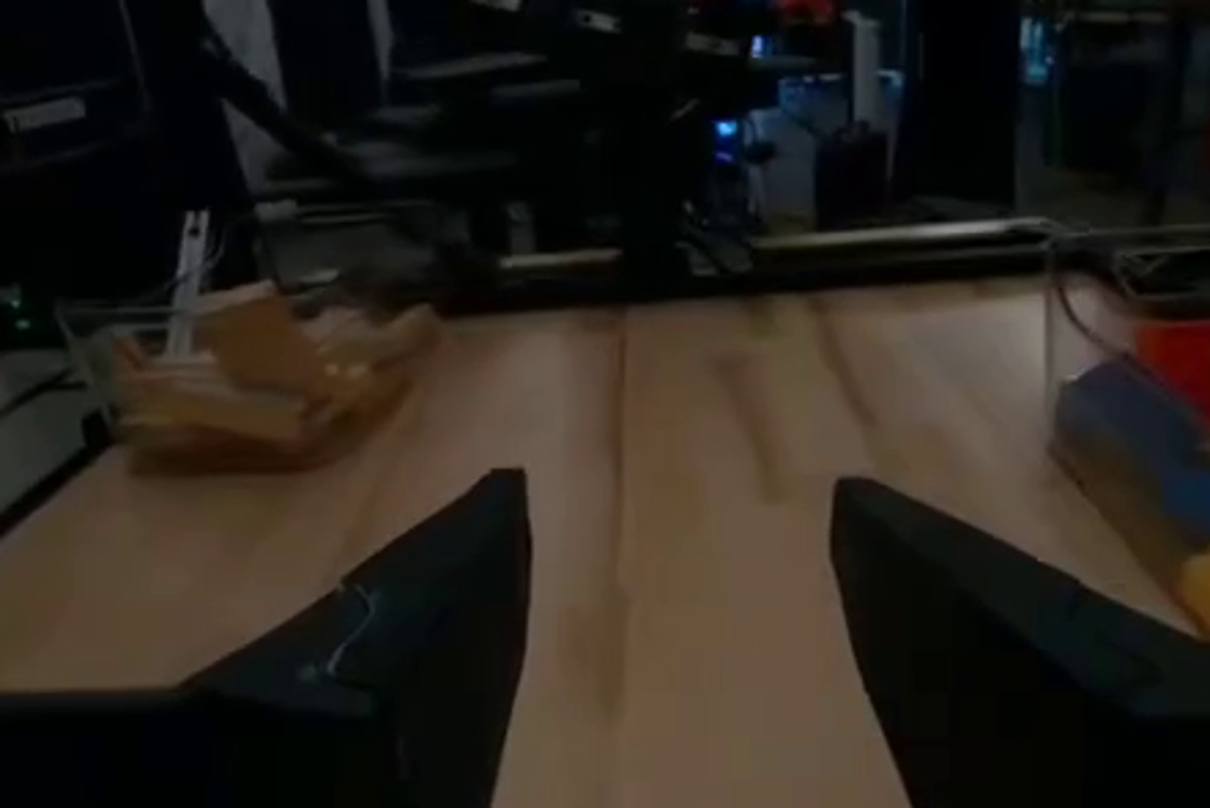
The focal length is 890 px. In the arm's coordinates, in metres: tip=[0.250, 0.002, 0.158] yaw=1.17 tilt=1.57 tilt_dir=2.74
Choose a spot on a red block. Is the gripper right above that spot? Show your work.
Red block: at (1181, 349)
Going straight down, the gripper lands: below the picture
Gap right in the picture ≈ 0.259 m
Gap up in the picture ≈ 0.304 m
Picture right, in the arm's axes = (cos(yaw), sin(yaw)) = (cos(1.17), sin(1.17)) = (0.390, 0.921)
Picture up, in the arm's axes = (-sin(yaw), cos(yaw)) = (-0.921, 0.390)
Move = gap right · picture right + gap up · picture up = 0.259 · (0.390, 0.921) + 0.304 · (-0.921, 0.390) = (-0.179, 0.357) m
Goal = tip + move = (0.250, 0.002) + (-0.179, 0.357) = (0.071, 0.359) m
Distance to move = √((-0.179)² + 0.357²) = 0.399 m
Lined up (within 0.02 m)? 0.399 ≥ 0.02, so no
